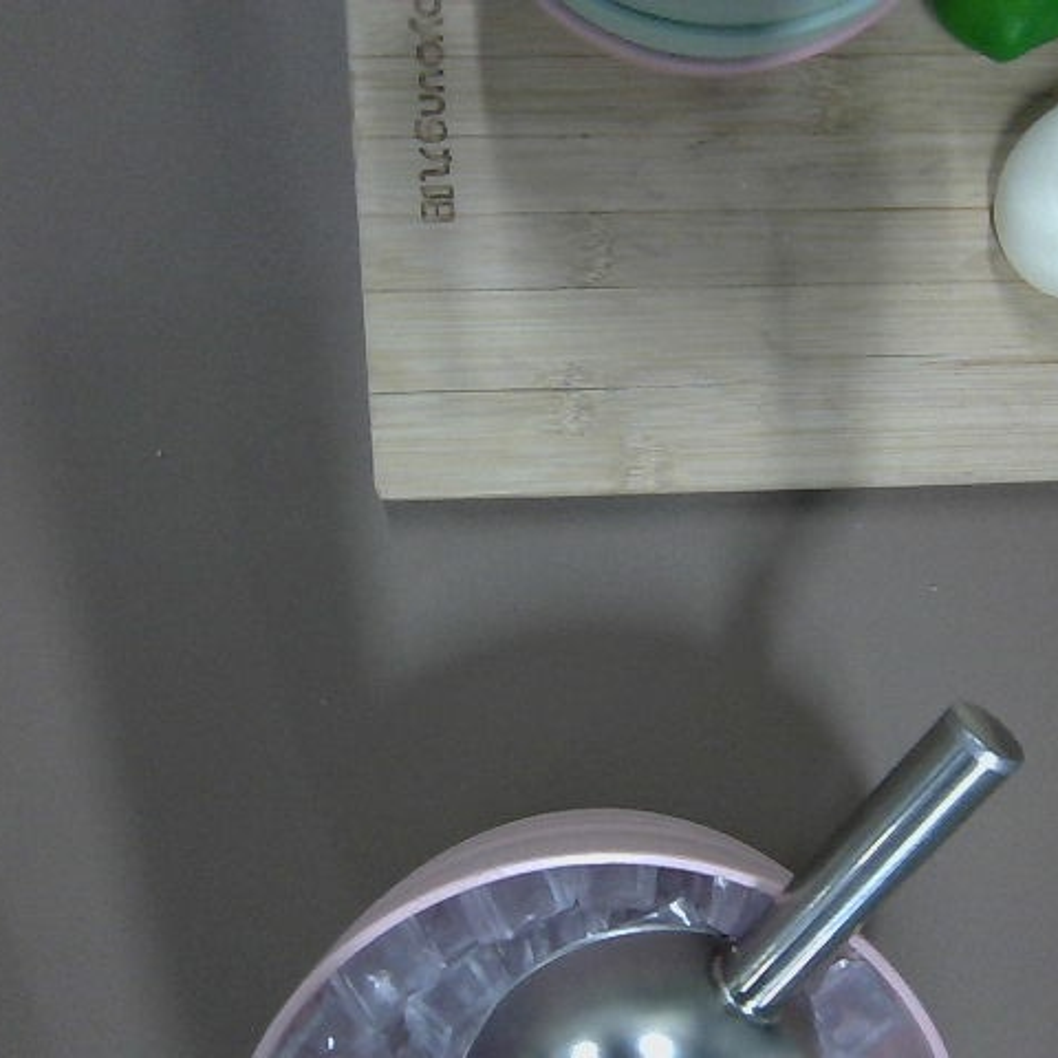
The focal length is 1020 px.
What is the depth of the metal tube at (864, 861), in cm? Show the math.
Physical size ≈ 1.6 cm
Endpoints: (840, 837), (892, 888)
Apparent size = √((892 - 840)² + (888 - 837)²) = 73 px
Depth = focal length · physical size / apparent size = 1020 · 1.6 / 73 = 22.4 cm
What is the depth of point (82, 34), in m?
0.305
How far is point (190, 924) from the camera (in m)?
0.350
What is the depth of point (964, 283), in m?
0.317
